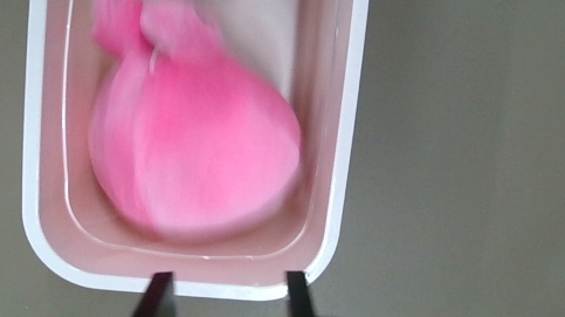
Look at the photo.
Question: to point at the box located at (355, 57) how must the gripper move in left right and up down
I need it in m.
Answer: right: 0.084, then up: 0.093

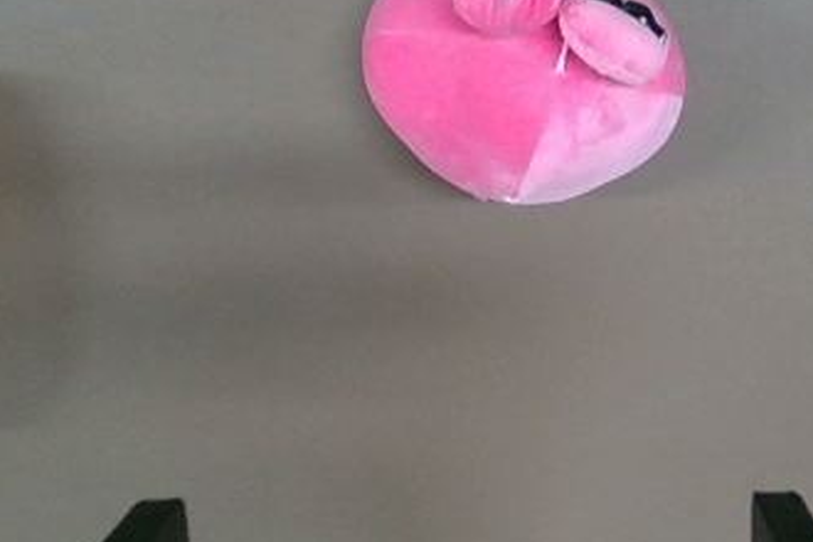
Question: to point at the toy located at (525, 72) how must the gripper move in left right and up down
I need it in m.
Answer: right: 0.009, then up: 0.070

